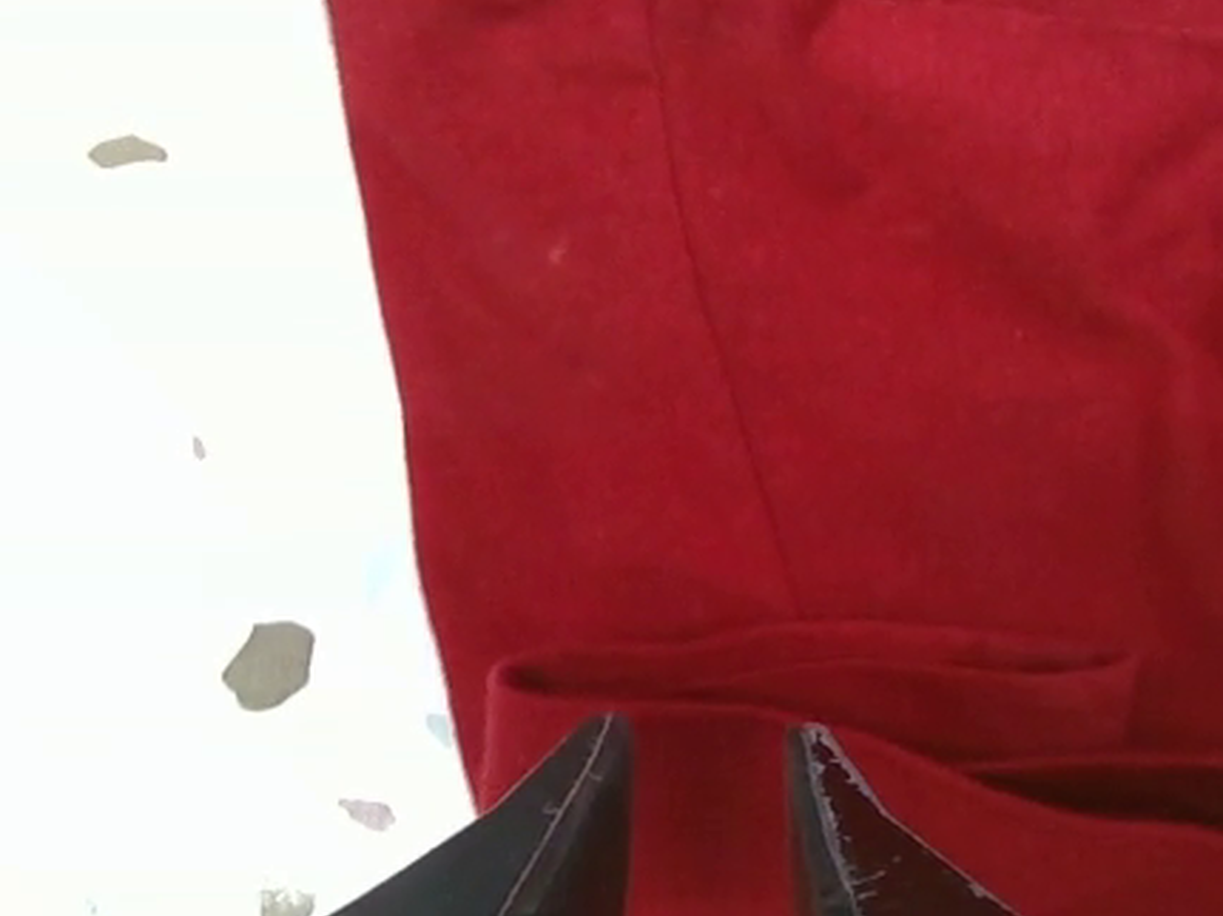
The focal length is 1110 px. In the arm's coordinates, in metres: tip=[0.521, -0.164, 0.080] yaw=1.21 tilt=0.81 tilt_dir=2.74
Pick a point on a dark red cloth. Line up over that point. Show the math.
Dark red cloth: at (976, 297)
Where the gripper would land: (705, 692)
Offset right in the picture ≈ 0.049 m
Offset up in the picture ≈ 0.070 m
Picture right, in the arm's axes = (cos(yaw), sin(yaw)) = (cos(1.21), sin(1.21)) = (0.353, 0.936)
Picture up, in the arm's axes = (-sin(yaw), cos(yaw)) = (-0.936, 0.353)
Move = offset right * picture right + offset up * picture up = 0.049 * (0.353, 0.936) + 0.070 * (-0.936, 0.353) = (-0.048, 0.071) m
New position = tip + move = (0.521, -0.164) + (-0.048, 0.071) = (0.473, -0.093) m
Length of the move = sqrt((-0.048)^2 + 0.071^2) = 0.086 m
Lined up already (within 0.02 m)? 0.086 >= 0.02, so no
